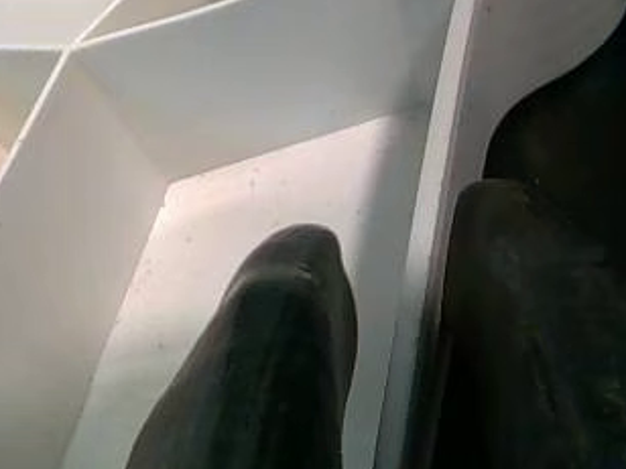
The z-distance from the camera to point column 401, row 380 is 81 mm.
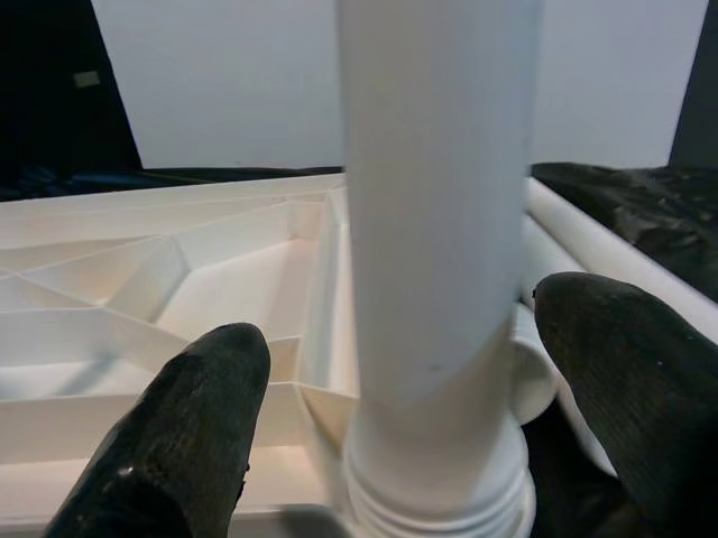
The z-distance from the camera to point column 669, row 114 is 531 mm.
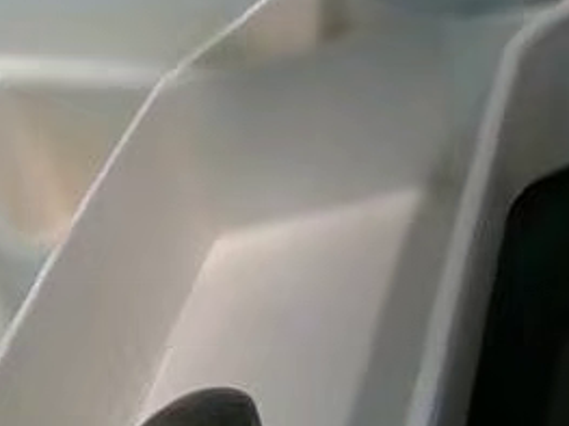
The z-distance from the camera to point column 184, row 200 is 163 mm.
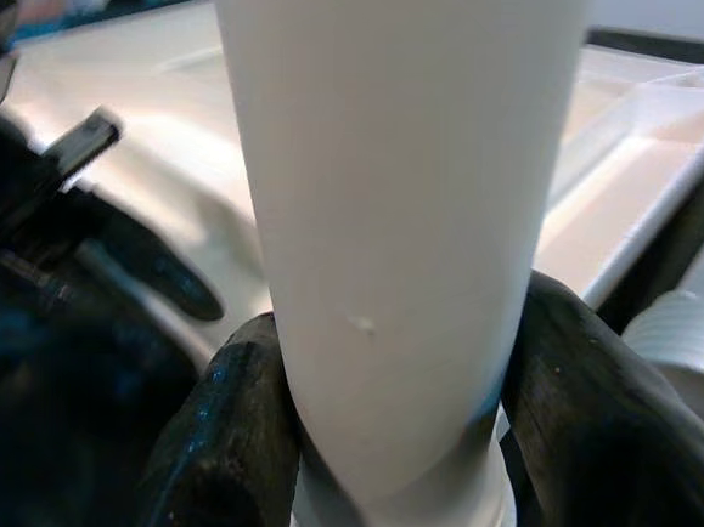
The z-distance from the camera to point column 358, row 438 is 67 mm.
